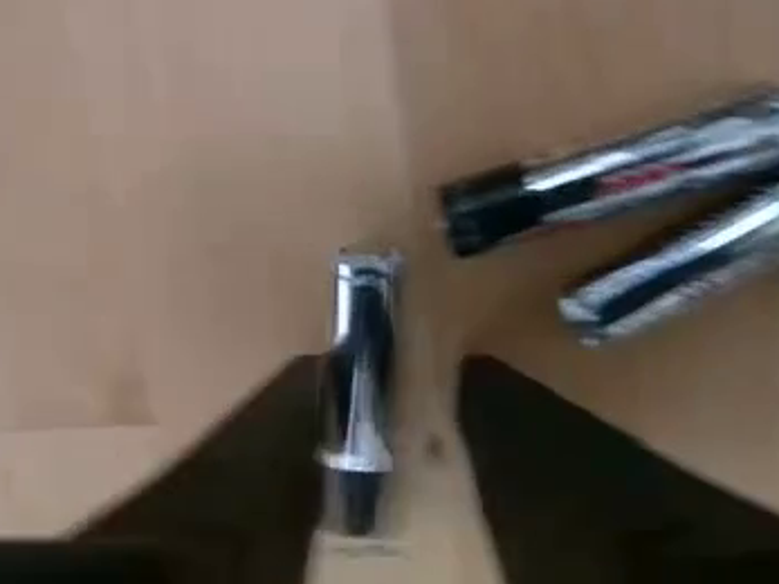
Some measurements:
the silver Energizer battery at <735, 140> left-right relation to gripper: right
hand-cam up/down offset from the gripper axis to the silver Energizer battery at <735, 140>: up 4.1 cm
depth reading for the silver Energizer battery at <735, 140>: 7.7 cm
